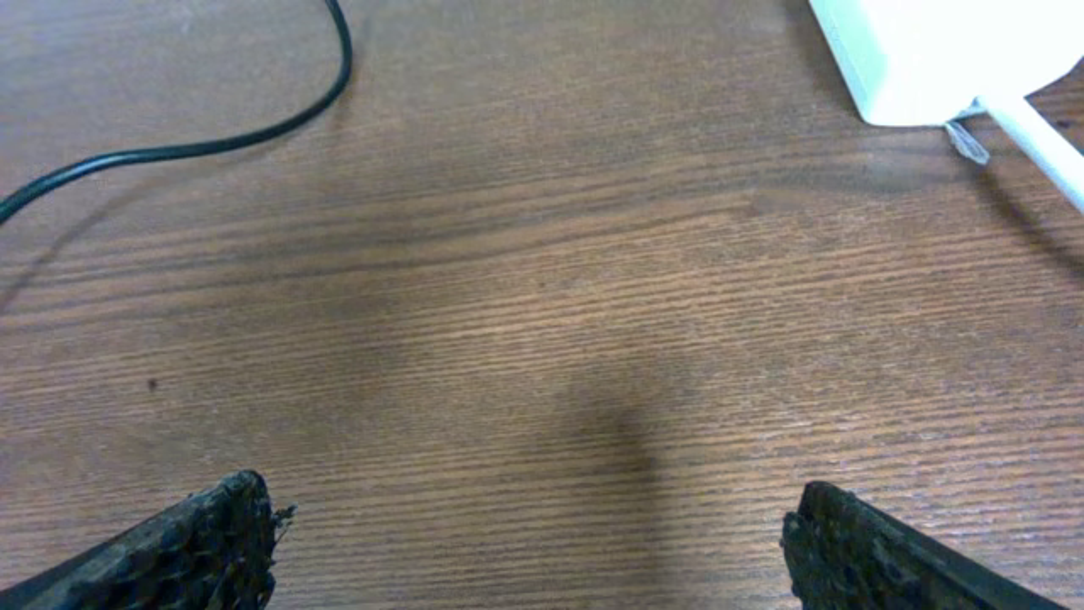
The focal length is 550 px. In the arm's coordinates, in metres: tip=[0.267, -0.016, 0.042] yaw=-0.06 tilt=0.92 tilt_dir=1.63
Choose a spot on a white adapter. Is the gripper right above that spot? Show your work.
White adapter: pixel (942, 60)
Where the gripper would land: (568, 534)
Gap right in the image ≈ 0.115 m
Gap up in the image ≈ 0.125 m
Image right, in the arm's axes = (cos(yaw), sin(yaw)) = (cos(-0.06), sin(-0.06)) = (0.998, -0.060)
Image up, in the arm's axes = (-sin(yaw), cos(yaw)) = (0.060, 0.998)
Move = gap right × image right + gap up × image up = 0.115 × (0.998, -0.060) + 0.125 × (0.060, 0.998) = (0.122, 0.118) m
Goal = tip + move = (0.267, -0.016) + (0.122, 0.118) = (0.389, 0.102) m
Distance to move = √(0.122² + 0.118²) = 0.170 m
Lined up (within 0.02 m)? 0.170 ≥ 0.02, so no
